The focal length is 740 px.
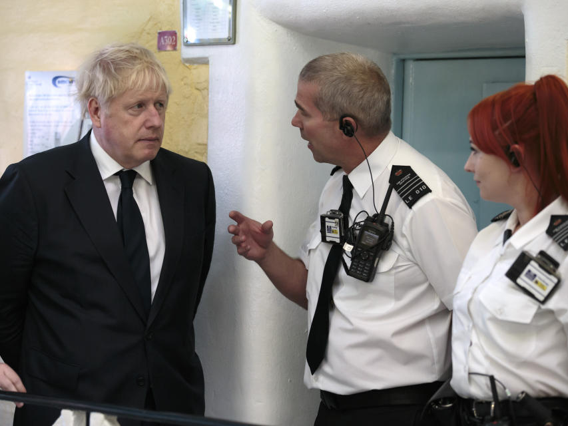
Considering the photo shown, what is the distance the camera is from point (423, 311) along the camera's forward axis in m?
2.39

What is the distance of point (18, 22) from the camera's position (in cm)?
365

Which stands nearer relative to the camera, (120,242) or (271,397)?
(120,242)

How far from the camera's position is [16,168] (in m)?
2.46

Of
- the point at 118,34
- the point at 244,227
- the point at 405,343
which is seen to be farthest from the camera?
the point at 118,34

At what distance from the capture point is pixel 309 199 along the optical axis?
3288mm

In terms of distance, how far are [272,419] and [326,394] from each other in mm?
690

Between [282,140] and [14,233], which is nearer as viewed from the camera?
[14,233]

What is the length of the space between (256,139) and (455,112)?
98 cm

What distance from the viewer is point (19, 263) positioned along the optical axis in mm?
2416

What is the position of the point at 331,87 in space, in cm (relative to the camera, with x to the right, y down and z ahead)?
(16, -42, 249)

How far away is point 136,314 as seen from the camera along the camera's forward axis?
8.03 ft

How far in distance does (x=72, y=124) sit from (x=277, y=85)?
112cm

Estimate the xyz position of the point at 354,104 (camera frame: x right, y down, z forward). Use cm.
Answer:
(23, -36, 247)

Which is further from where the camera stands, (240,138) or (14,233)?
(240,138)

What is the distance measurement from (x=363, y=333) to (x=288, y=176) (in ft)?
3.16

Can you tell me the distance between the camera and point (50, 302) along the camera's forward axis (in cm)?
245

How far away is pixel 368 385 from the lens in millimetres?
2389

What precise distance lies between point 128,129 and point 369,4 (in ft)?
3.48

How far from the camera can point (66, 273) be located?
7.91ft

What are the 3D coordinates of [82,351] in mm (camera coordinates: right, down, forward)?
(-656, 451, 2410)

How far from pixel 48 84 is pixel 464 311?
2.47 m

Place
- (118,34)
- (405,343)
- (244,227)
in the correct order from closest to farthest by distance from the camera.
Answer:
1. (405,343)
2. (244,227)
3. (118,34)
